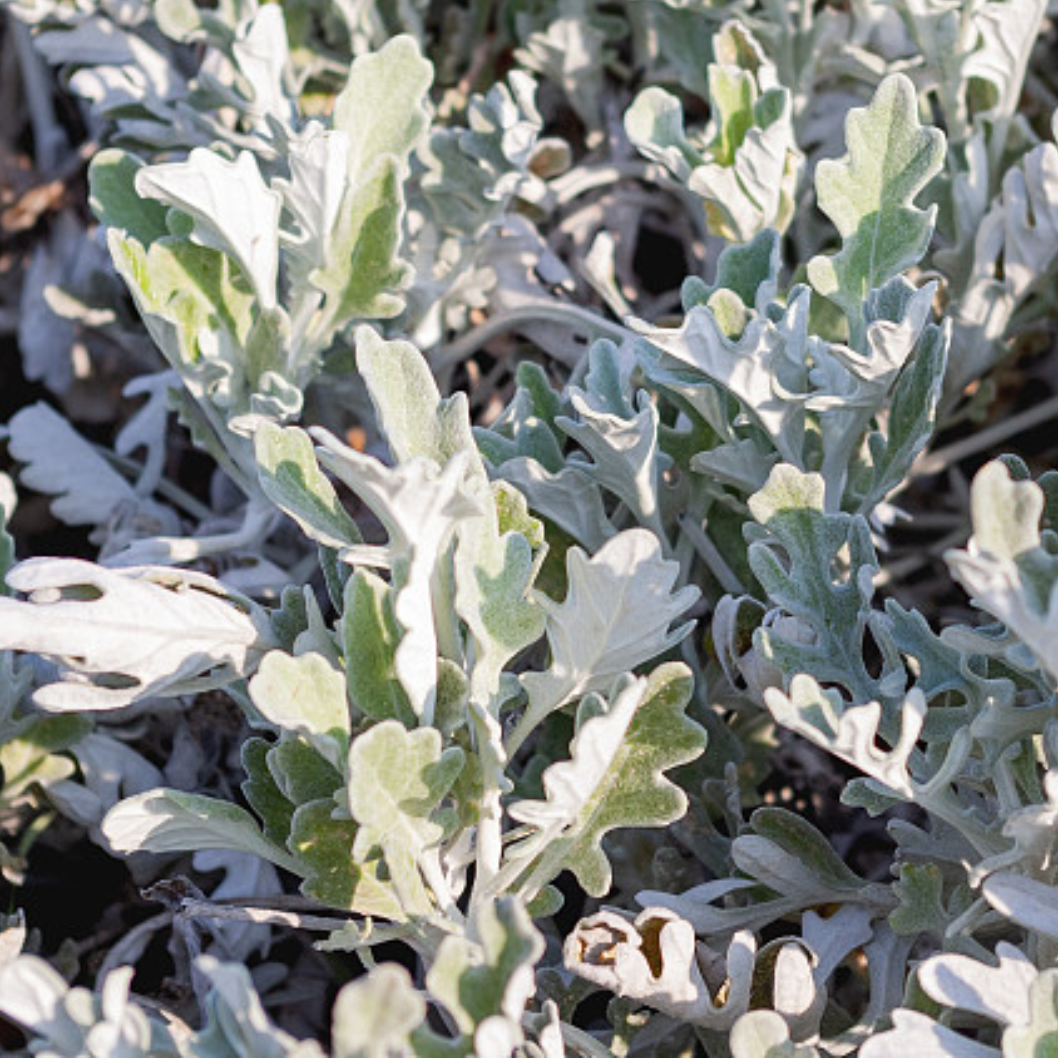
Determine the physical width of the green-tinged leaf at column 878, row 196.
1.1 inches
Tell me how far into the scene the green-tinged leaf at column 878, row 196 sits, measured from the camera.
26.9 inches
